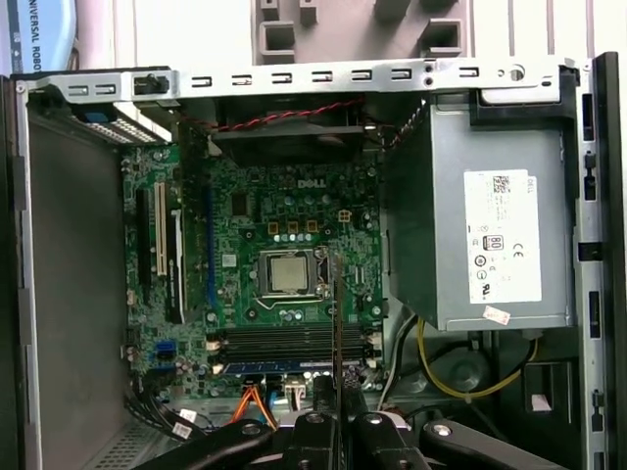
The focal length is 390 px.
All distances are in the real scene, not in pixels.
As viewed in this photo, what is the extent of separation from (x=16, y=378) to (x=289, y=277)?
0.211 metres

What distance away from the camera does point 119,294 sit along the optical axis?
14.07 inches

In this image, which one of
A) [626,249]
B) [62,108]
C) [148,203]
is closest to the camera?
[626,249]

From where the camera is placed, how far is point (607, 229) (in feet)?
0.704

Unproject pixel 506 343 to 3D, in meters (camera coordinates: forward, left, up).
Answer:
(0.354, -0.179, -0.095)

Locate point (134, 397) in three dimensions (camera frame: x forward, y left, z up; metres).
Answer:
(0.336, 0.155, -0.137)

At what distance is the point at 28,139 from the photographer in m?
0.220

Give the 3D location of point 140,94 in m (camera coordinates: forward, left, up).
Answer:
(0.212, 0.094, 0.080)

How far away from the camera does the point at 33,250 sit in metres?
0.223

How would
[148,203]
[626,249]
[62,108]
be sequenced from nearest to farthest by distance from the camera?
[626,249] → [62,108] → [148,203]

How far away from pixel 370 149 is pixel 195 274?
18.4cm

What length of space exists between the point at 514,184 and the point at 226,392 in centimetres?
30.3

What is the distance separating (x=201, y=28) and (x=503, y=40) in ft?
0.976

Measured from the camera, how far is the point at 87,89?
0.694ft

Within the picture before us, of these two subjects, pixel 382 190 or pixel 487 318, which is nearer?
pixel 487 318

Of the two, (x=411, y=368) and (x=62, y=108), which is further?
(x=411, y=368)

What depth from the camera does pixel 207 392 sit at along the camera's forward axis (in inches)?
14.53

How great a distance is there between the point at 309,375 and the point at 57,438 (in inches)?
7.74

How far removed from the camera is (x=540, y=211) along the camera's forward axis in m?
0.226

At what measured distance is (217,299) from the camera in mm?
368

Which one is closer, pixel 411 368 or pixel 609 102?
pixel 609 102

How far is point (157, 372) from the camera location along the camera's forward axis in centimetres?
35.0

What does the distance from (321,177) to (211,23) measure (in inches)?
7.45
